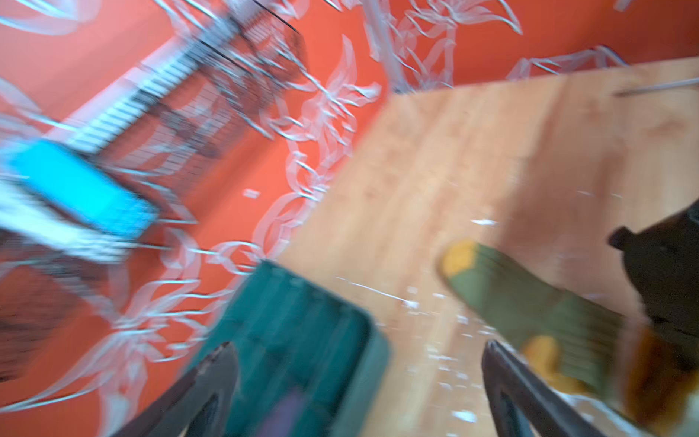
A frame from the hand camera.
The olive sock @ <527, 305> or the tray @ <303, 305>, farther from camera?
The tray
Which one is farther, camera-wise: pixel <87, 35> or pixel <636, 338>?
Pixel <87, 35>
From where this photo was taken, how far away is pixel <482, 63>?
About 65.2 centimetres
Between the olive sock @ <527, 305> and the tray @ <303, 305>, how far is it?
About 32.6 centimetres
